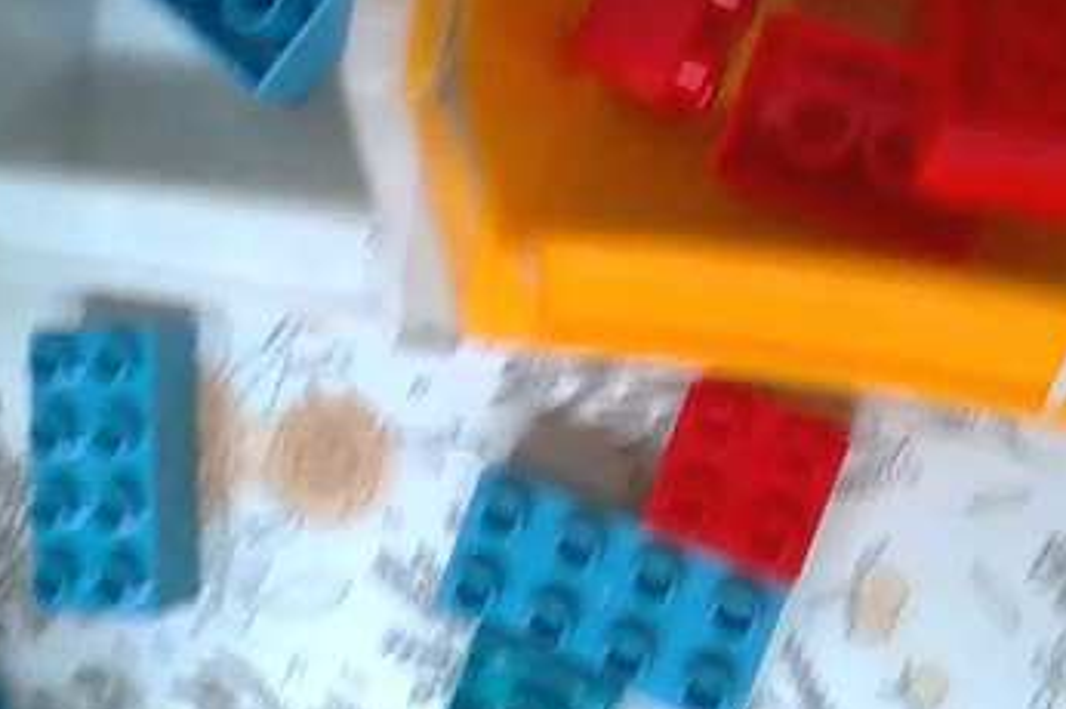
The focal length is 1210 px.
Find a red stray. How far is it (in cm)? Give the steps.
Position in the image: (747, 476)
Endpoints: (666, 443), (827, 503)
Size in pixels = √((827 − 666)² + (503 − 443)²) = 172 px
Actual size ≈ 3.2 cm
Distance = focal length × actual size / size in pixels = 1210 × 3.2 / 172 = 22.5 cm
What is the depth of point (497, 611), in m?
0.239
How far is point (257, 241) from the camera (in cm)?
22.8
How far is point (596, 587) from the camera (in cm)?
23.3
